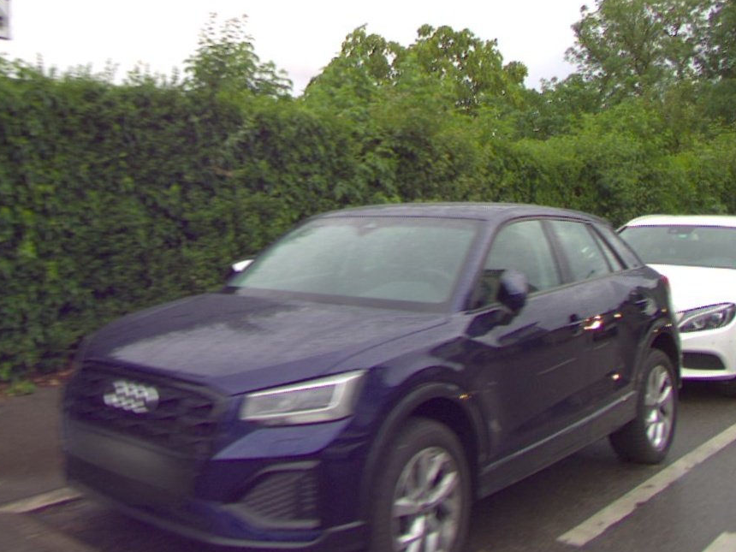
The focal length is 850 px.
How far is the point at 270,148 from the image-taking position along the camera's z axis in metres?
8.46

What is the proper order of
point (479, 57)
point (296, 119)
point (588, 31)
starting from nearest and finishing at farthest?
point (296, 119) < point (479, 57) < point (588, 31)

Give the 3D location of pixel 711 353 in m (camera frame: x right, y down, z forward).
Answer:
(2.59, 0.55, 7.44)

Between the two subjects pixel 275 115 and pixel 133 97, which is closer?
pixel 133 97

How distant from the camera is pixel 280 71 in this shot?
33.6 feet

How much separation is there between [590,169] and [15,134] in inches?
448

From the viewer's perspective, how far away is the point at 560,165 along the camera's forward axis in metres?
14.4

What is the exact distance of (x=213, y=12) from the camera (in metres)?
7.73

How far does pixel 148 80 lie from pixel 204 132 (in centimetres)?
83

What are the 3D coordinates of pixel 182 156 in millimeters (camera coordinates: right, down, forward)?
(-1645, -1023, 7416)

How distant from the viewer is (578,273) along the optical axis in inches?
196

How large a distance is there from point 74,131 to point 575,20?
45833 mm

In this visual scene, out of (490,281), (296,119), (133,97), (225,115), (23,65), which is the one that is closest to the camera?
(490,281)

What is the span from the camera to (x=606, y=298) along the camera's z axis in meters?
4.90

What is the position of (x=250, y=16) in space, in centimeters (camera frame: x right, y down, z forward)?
(-107, -229, 763)

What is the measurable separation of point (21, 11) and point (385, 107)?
6.64 meters

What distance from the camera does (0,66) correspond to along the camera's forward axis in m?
5.94

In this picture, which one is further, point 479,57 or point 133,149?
point 479,57

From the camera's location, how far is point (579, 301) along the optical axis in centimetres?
473

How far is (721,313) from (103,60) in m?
5.32

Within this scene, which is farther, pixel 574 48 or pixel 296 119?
pixel 574 48

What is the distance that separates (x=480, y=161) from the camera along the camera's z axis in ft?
37.7

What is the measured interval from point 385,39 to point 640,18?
19.2 metres
